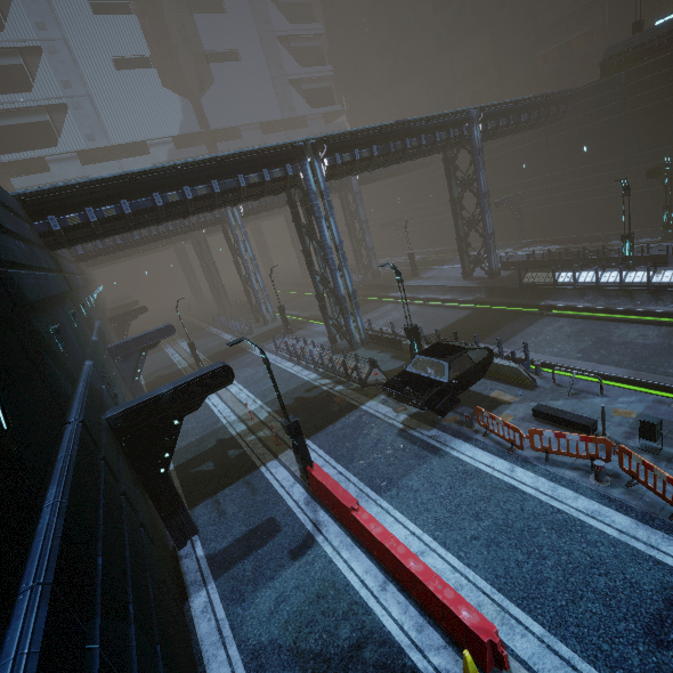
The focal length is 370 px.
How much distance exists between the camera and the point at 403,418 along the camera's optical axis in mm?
14727

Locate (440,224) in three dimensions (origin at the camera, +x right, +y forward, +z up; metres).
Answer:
(13.44, 47.41, 14.48)

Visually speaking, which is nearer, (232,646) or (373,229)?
(232,646)

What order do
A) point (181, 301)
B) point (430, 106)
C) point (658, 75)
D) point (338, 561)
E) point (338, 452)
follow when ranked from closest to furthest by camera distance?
point (338, 561), point (338, 452), point (658, 75), point (430, 106), point (181, 301)

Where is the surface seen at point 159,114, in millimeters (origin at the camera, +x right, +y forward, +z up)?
(-24307, 49780, 30361)

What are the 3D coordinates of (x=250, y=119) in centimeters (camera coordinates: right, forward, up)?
(-1327, 5610, 3338)

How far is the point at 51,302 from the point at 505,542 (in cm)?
1484

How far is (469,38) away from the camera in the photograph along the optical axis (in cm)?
4867

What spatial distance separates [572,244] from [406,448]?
29.0 metres

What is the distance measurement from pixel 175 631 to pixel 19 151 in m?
57.1

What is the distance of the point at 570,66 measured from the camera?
41.7m

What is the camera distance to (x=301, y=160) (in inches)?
760

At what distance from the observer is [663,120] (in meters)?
27.4

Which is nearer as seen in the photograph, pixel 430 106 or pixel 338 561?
pixel 338 561

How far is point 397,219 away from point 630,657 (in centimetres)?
5118

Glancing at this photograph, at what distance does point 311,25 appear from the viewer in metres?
59.3

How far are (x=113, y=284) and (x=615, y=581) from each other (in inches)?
3555

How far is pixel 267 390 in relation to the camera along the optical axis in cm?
2093

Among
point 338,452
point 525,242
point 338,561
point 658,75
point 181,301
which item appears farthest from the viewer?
point 181,301

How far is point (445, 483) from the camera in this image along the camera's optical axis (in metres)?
11.0

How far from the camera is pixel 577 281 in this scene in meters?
22.7

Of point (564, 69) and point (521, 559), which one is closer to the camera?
point (521, 559)

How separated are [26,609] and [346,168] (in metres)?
21.9
